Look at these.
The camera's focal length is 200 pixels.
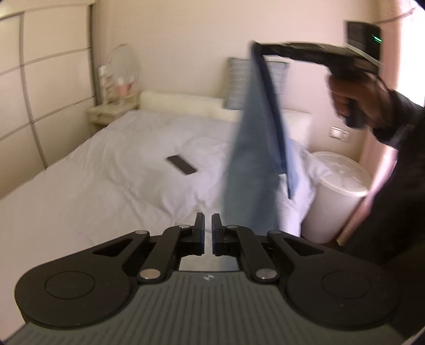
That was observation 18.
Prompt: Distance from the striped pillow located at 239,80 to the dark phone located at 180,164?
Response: about 28.1 in

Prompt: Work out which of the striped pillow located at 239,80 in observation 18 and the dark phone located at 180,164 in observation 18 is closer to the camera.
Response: the dark phone

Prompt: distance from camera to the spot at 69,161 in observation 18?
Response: about 40.8 in

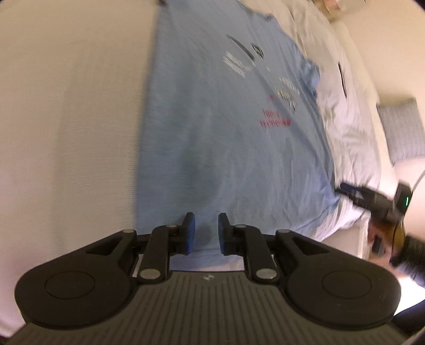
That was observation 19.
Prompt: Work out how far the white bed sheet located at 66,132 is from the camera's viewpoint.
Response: about 4.5 in

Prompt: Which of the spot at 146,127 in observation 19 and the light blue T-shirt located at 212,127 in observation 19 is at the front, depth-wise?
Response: the spot at 146,127 in observation 19

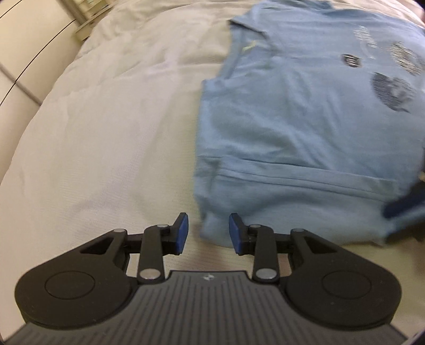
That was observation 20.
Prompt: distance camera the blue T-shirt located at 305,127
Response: about 6.9 in

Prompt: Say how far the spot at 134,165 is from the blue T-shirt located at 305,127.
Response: about 7.5 in

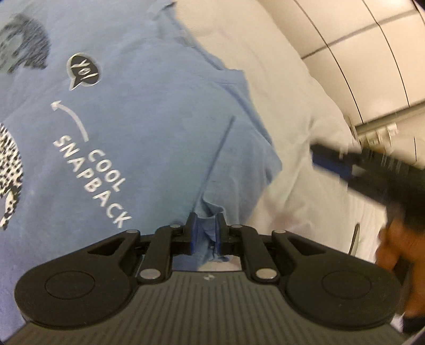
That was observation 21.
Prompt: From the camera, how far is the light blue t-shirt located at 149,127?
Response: about 6.2 in

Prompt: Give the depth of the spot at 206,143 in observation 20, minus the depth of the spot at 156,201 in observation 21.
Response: 2.1 in

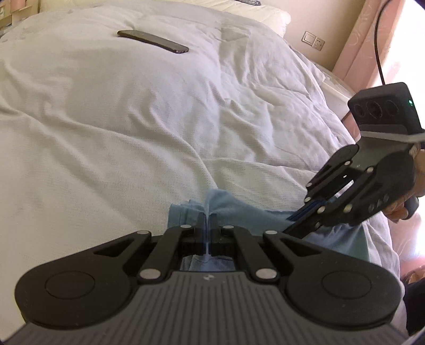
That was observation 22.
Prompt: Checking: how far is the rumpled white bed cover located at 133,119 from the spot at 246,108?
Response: about 8.4 in

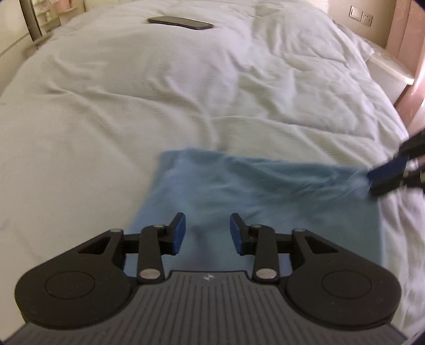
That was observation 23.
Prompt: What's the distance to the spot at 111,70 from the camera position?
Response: about 12.6 in

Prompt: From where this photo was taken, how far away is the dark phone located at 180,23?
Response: about 14.0 in

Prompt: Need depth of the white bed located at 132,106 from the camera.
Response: about 11.8 in

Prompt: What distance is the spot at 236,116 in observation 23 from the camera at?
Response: about 11.5 in

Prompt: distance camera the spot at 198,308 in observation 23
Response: about 1.8 in

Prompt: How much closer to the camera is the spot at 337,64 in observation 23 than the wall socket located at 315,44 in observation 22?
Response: 20.2 in

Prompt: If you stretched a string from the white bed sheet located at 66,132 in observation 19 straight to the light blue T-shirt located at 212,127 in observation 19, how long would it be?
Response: about 5.2 in

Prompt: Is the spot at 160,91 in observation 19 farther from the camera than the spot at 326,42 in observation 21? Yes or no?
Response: no

